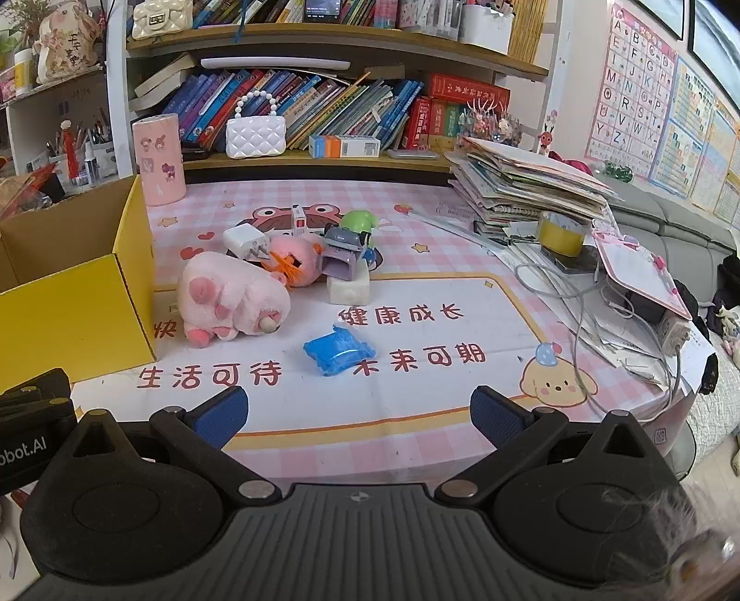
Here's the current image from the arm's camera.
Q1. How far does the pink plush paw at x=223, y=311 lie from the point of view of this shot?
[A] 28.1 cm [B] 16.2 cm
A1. A

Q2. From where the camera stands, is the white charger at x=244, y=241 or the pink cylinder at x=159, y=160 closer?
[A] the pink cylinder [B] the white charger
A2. B

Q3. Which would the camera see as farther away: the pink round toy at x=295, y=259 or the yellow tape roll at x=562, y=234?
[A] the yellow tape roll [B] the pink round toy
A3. A

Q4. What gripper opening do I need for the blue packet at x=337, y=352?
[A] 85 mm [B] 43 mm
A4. B

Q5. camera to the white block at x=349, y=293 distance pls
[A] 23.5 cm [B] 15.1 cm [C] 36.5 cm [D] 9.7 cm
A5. C

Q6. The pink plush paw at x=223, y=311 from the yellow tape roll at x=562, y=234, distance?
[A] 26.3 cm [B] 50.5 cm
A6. B

